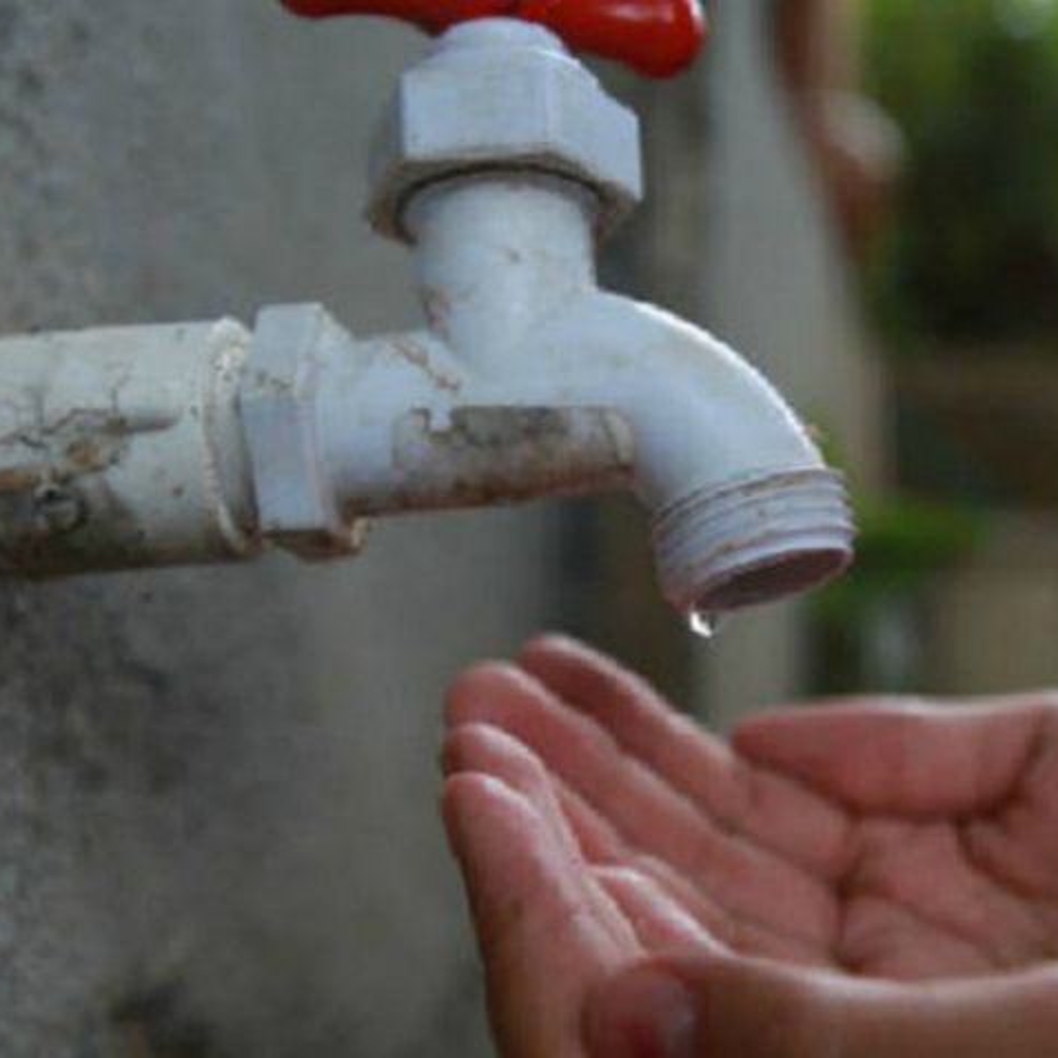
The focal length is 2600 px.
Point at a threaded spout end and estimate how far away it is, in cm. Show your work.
Location: (753, 540)
Edges: (659, 568), (852, 513)
Size in the image = √((852 - 659)² + (568 - 513)²) = 201 px
Actual size ≈ 2.6 cm
Depth = focal length × actual size / size in the image = 2600 × 2.6 / 201 = 33.6 cm
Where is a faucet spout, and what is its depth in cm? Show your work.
Location: (633, 375)
Edges: (424, 194), (823, 580)
Size in the image = √((823 - 424)² + (580 - 194)²) = 555 px
Actual size ≈ 7.3 cm
Depth = focal length × actual size / size in the image = 2600 × 7.3 / 555 = 34.2 cm
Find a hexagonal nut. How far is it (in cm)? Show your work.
Location: (504, 129)
Edges: (378, 131), (637, 127)
Size in the image = √((637 - 378)² + (131 - 127)²) = 259 px
Actual size ≈ 3.4 cm
Depth = focal length × actual size / size in the image = 2600 × 3.4 / 259 = 34.1 cm
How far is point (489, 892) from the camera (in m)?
0.329
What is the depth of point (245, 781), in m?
0.448
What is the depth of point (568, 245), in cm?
35.3
